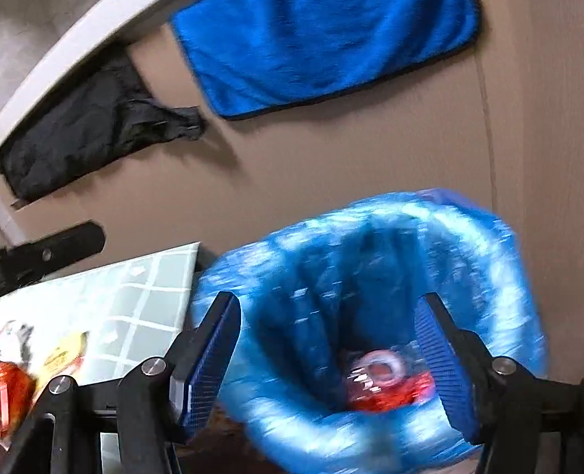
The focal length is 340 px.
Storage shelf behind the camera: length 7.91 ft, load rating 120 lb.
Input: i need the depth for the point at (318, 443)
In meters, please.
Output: 0.170 m
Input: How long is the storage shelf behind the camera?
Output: 7.91 ft
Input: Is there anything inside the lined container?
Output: Yes, a few items at the bottom.
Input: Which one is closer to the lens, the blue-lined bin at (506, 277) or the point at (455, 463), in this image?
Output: The point at (455, 463)
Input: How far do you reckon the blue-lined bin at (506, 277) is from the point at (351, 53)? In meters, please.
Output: 0.280 m
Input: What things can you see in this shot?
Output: A bin with a plastic liner and some trash in it, a hanging cloth, a dark cloth, part of a table with items on it, and black gripper parts.
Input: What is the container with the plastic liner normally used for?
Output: Holding trash
